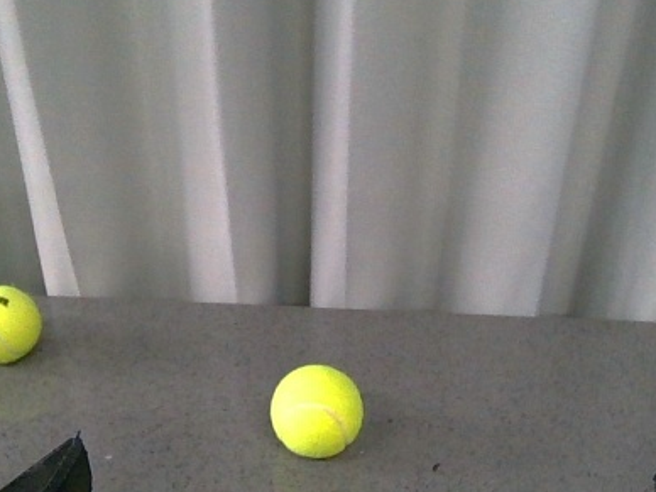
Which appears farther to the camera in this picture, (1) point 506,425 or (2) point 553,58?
(2) point 553,58

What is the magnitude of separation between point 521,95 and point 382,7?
145 millimetres

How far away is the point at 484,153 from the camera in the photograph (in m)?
0.646

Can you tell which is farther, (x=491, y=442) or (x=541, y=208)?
(x=541, y=208)

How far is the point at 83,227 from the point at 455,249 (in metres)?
0.379

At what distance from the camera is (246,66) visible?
0.599 metres

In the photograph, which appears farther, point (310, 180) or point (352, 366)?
point (310, 180)

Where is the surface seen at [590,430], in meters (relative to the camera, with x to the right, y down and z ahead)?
(0.212, 0.149, 0.538)

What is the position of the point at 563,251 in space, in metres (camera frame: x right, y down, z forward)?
(0.242, 0.006, 0.702)

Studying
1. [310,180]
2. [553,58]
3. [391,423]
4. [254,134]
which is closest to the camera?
[391,423]

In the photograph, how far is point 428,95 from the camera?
2.068 feet

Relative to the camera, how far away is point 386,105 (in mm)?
614

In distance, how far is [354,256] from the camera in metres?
0.672

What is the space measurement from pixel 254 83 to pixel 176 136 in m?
0.095

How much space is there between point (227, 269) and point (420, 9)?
0.992 ft

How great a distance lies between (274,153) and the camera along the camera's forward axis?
2.152 feet

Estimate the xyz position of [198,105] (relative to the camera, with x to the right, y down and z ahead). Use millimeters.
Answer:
(-116, -125, 613)

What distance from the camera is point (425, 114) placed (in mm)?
637

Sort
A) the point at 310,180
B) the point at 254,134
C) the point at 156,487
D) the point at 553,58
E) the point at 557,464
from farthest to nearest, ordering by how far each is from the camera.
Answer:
the point at 310,180 → the point at 254,134 → the point at 553,58 → the point at 557,464 → the point at 156,487

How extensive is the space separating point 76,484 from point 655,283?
0.713 meters

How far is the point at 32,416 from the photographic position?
20.67 inches

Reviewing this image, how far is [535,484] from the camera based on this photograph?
18.80 inches

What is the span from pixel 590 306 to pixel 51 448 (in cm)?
57.0
